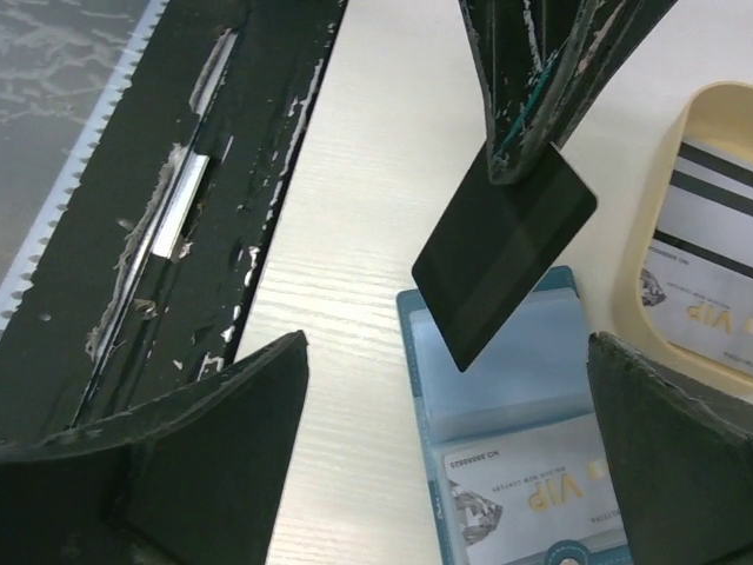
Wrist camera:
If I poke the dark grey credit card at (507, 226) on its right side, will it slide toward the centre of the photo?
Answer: yes
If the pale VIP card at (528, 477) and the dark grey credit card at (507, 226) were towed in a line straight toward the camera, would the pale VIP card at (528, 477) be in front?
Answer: no
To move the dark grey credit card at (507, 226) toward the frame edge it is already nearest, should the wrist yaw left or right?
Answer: left
